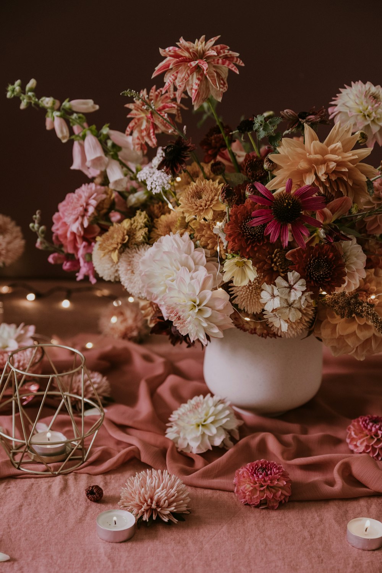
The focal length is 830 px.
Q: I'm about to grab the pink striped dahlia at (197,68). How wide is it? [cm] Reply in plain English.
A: 10 cm, roughly.
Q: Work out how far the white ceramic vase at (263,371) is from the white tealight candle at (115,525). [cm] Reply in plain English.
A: Somewhere around 28 cm.
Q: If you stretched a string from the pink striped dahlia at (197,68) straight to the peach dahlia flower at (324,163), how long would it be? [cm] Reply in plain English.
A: Best guess: 18 cm.
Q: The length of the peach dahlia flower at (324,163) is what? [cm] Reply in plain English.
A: That's around 11 cm.
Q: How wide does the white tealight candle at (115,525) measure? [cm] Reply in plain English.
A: That'd be about 4 cm.
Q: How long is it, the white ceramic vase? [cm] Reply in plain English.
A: I'd put the white ceramic vase at 15 cm.
